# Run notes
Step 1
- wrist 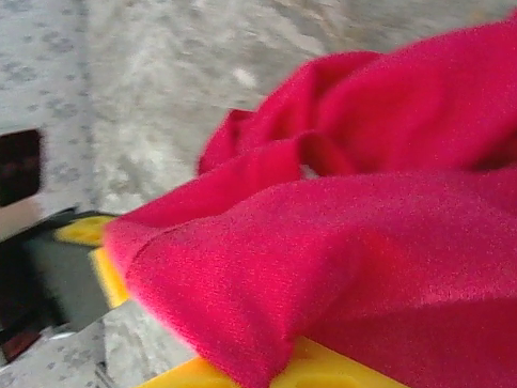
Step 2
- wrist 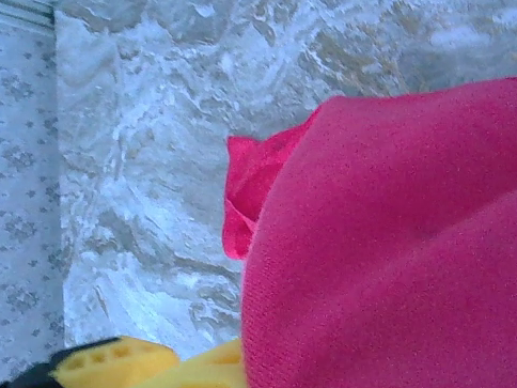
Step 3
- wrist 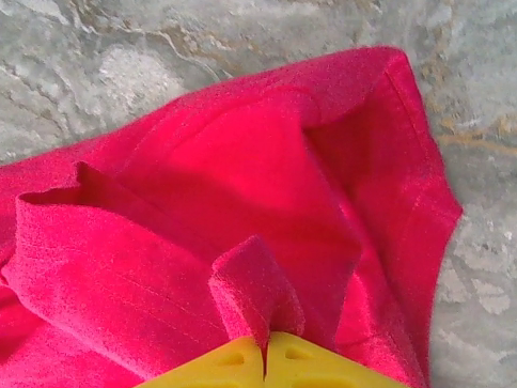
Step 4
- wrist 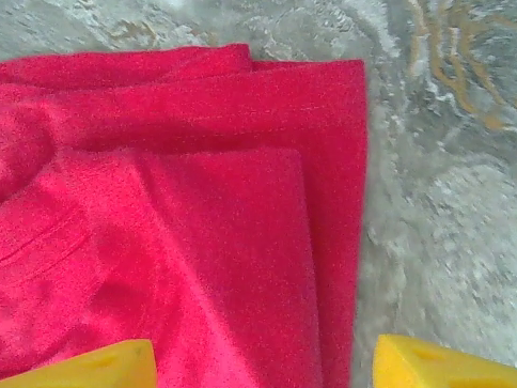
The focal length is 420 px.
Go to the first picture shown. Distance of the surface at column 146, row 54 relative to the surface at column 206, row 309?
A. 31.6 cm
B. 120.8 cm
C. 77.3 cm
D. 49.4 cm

D

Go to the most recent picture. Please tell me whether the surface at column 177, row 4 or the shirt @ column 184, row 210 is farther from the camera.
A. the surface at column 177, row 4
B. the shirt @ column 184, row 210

A

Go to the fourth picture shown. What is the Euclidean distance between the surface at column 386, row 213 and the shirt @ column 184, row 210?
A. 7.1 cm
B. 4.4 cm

A

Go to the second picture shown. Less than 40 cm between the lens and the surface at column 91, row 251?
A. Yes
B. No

B

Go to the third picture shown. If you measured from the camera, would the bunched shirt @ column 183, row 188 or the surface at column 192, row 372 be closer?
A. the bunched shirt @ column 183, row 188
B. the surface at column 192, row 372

B

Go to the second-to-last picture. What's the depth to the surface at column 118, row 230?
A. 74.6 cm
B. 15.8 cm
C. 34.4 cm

B

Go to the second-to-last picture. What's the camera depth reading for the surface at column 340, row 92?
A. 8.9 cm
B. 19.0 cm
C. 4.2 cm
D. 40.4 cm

B

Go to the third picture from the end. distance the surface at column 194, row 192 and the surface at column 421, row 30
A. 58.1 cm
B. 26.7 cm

B

